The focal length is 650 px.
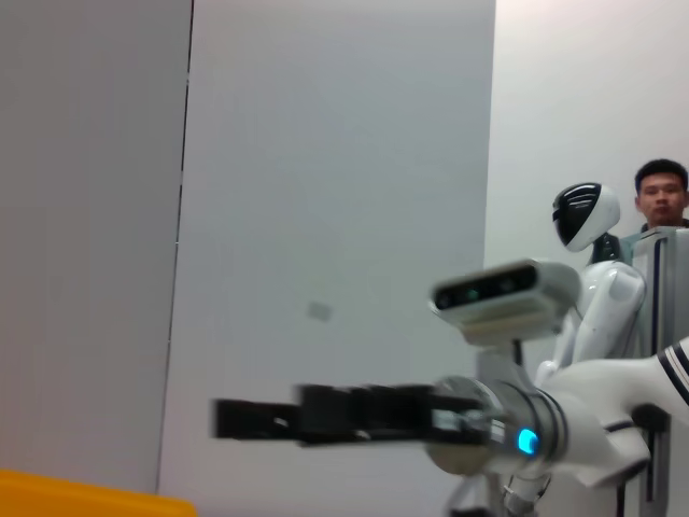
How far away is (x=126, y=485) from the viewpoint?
791 mm

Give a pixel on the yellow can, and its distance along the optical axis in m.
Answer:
[65, 498], 0.520 m

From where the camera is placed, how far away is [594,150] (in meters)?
2.44

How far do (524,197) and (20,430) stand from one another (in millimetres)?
2170

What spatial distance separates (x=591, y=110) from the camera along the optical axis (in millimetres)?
2438

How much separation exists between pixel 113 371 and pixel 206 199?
25.2 centimetres

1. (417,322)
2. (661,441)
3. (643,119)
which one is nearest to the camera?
(417,322)

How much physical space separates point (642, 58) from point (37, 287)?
2.40m

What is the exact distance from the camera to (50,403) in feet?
2.08

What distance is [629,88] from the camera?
7.936 ft

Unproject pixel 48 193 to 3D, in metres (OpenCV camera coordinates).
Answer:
(-0.269, -0.063, 0.618)

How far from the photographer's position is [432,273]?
0.82 metres

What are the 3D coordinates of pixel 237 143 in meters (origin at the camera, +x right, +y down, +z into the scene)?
(-0.132, -0.155, 0.866)

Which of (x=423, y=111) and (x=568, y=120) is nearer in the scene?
(x=423, y=111)

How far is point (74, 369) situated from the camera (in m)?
0.67

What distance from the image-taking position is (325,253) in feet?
2.75

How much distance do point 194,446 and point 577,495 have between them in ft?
6.47

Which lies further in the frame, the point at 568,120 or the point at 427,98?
the point at 568,120
